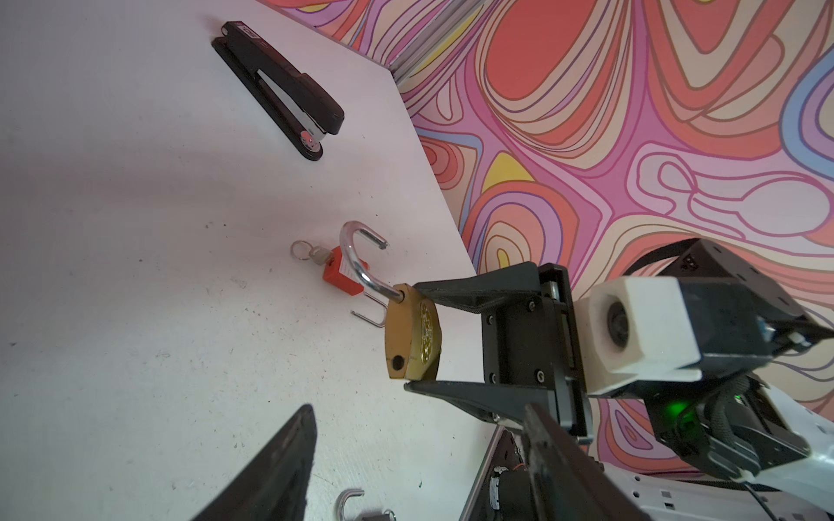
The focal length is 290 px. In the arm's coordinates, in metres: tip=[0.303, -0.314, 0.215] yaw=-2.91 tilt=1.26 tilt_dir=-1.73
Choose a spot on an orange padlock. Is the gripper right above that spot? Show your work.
Orange padlock: at (339, 272)
Where the gripper would land: (187, 455)
Gap right in the image ≈ 0.078 m
Gap up in the image ≈ 0.165 m
Image right, in the arm's axes = (cos(yaw), sin(yaw)) = (cos(-2.91), sin(-2.91)) = (-0.973, -0.230)
Image up, in the arm's axes = (-sin(yaw), cos(yaw)) = (0.230, -0.973)
Move = gap right * image right + gap up * image up = 0.078 * (-0.973, -0.230) + 0.165 * (0.230, -0.973) = (-0.038, -0.178) m
Target = tip + move = (0.303, -0.314) + (-0.038, -0.178) = (0.265, -0.492) m
Distance to move = sqrt((-0.038)^2 + (-0.178)^2) = 0.182 m
Lined up (within 0.02 m)? 0.182 >= 0.02, so no
